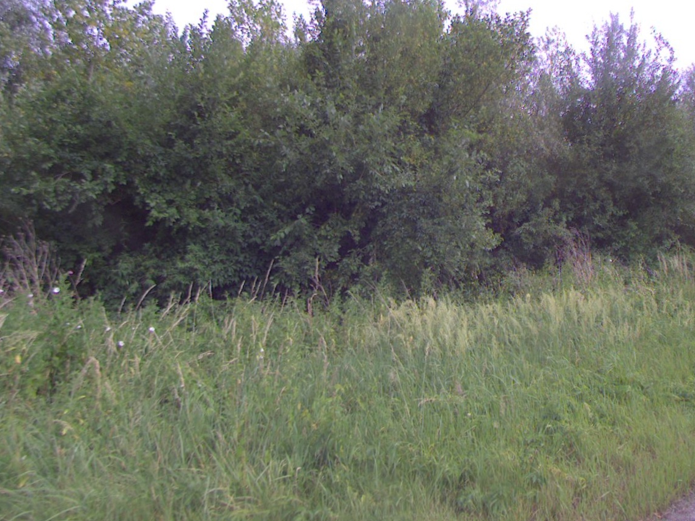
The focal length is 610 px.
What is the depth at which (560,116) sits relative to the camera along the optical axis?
19.0 metres

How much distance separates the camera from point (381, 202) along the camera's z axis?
35.9 feet

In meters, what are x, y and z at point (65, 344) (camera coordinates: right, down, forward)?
(-2.66, 0.77, 6.08)

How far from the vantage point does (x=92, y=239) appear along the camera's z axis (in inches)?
441

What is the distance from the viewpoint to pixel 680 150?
49.0ft

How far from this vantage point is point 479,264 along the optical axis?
45.0 feet

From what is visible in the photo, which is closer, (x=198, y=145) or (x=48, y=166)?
(x=48, y=166)

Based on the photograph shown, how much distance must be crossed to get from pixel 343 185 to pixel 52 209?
18.1 ft

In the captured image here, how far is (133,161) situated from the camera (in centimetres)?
1071

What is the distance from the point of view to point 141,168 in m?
10.9

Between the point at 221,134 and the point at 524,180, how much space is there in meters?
8.23

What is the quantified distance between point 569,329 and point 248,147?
24.1ft

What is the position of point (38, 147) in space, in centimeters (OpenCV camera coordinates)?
(-474, -170, 980)

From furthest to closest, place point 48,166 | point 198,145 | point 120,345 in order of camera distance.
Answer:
point 198,145 > point 48,166 > point 120,345

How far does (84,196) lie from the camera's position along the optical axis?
10390 millimetres

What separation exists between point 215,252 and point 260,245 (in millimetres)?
808

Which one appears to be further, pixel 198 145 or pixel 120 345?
pixel 198 145

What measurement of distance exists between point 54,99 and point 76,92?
435mm

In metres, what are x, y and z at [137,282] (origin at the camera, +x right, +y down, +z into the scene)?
(-3.57, 0.35, 10.78)

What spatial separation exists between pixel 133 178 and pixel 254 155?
2141 mm

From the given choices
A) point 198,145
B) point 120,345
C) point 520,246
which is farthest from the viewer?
point 520,246

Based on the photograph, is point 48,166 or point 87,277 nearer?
point 48,166

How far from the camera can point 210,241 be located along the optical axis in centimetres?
1080
